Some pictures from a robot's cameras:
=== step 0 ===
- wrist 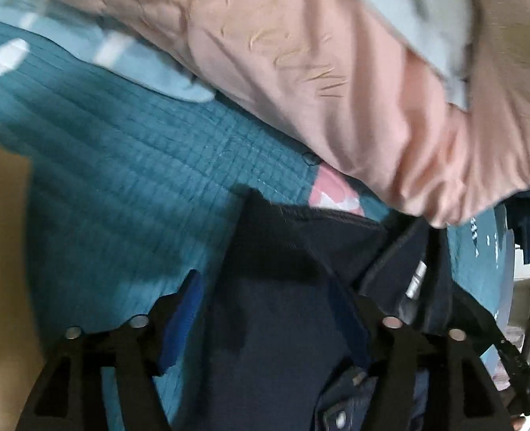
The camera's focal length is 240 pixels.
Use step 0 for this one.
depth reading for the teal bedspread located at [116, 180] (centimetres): 12.3
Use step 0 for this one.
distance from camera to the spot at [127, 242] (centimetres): 12.5
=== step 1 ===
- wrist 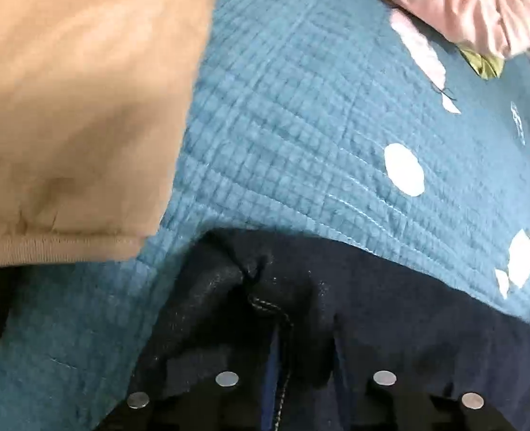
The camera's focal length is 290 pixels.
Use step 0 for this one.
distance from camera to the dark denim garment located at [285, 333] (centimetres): 15.1
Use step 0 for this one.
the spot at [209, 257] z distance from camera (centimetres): 14.8
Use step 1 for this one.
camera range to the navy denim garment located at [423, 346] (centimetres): 14.9
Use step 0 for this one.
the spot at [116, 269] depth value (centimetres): 12.0
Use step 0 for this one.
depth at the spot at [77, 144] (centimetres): 11.0
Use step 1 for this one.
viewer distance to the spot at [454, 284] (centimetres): 20.4
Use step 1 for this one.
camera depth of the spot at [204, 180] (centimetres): 14.7
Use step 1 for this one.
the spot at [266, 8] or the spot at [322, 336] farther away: spot at [266, 8]
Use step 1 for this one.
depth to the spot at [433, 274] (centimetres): 19.6
